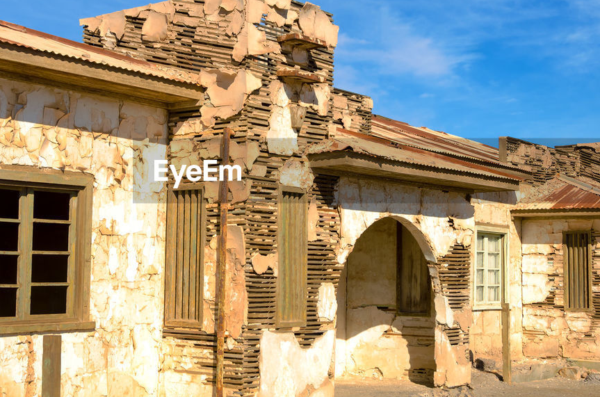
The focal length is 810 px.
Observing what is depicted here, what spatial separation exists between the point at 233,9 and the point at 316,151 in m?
1.77

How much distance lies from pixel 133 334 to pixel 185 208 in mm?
1382

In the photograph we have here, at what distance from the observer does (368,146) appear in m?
9.64

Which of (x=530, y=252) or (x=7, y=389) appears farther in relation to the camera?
(x=530, y=252)

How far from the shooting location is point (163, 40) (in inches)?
339

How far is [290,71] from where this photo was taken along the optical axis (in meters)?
8.52

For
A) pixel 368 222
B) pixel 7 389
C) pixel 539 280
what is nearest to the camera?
pixel 7 389

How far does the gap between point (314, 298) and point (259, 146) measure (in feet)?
5.97

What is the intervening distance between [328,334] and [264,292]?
1106mm

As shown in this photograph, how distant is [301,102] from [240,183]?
49.9 inches

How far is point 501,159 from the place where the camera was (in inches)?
591

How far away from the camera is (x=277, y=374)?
8.33 metres

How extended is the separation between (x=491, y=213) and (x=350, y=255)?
105 inches

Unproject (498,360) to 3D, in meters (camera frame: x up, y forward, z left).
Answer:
(-2.71, 13.84, -3.32)

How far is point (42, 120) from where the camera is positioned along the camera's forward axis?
7383 mm

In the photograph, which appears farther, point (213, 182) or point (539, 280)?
point (539, 280)

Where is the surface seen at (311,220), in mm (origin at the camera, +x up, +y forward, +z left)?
(-244, 8956, -121)

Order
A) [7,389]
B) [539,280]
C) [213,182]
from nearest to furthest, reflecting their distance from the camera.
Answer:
1. [7,389]
2. [213,182]
3. [539,280]

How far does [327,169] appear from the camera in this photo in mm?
9101

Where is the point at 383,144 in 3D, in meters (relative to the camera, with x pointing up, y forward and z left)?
(0.70, 10.50, -1.08)

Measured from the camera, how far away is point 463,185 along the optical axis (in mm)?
11347

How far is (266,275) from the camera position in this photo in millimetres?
8322
